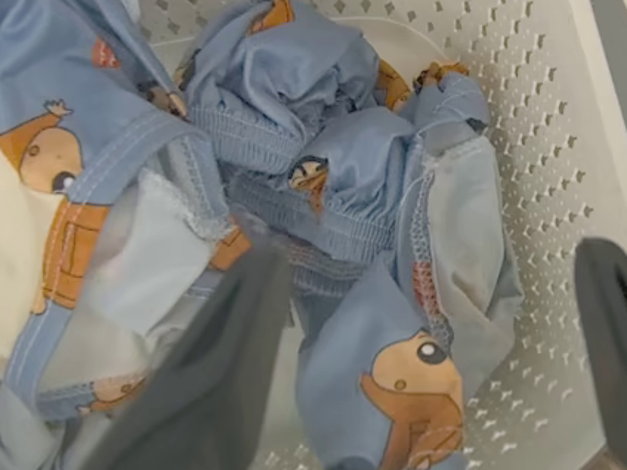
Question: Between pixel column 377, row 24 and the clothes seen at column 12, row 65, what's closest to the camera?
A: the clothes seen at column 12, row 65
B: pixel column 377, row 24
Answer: A: the clothes seen at column 12, row 65

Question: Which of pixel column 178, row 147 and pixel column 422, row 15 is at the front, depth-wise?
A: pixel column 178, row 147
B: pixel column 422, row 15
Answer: A: pixel column 178, row 147

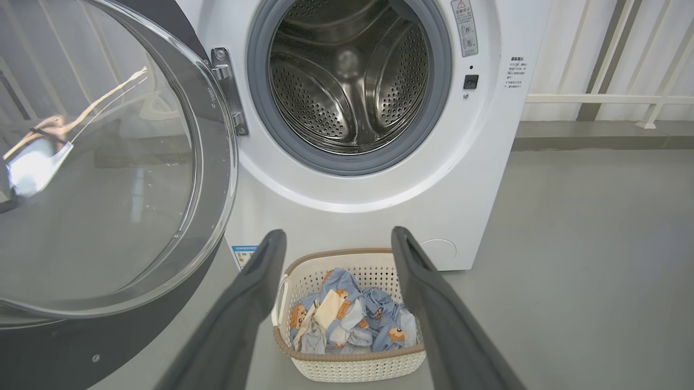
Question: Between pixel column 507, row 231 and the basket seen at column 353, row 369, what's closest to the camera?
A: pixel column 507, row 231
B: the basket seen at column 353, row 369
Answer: B: the basket seen at column 353, row 369

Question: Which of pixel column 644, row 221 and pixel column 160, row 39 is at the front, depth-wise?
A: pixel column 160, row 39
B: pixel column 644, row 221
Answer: A: pixel column 160, row 39

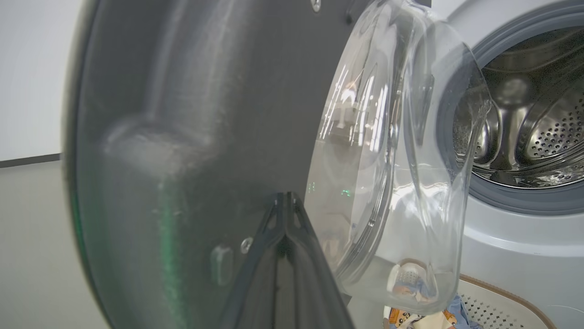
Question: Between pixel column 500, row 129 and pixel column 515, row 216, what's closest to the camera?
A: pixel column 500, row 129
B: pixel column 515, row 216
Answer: B: pixel column 515, row 216

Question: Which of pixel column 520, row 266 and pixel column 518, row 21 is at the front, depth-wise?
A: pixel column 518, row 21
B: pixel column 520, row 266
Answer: A: pixel column 518, row 21

